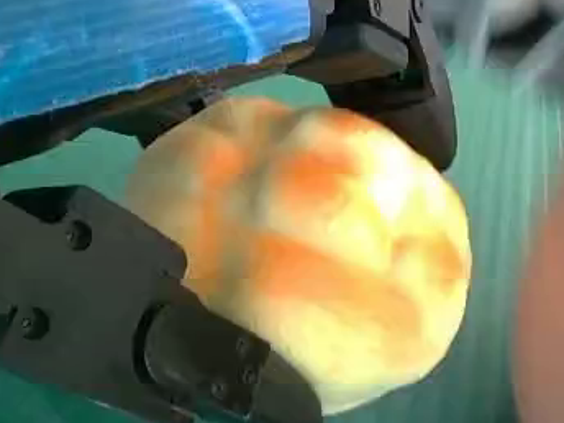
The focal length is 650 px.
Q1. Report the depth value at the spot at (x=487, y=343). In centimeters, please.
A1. About 22.5 cm.

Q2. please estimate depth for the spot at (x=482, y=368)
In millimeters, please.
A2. Maybe 216 mm.

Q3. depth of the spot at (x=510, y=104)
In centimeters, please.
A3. Approximately 38.3 cm.

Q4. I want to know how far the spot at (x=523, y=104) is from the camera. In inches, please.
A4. Depth: 15.3 in.

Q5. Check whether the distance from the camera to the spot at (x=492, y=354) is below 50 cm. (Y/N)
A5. Y

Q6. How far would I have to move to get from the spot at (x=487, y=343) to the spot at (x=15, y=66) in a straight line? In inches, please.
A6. Best guess: 8.0 in.

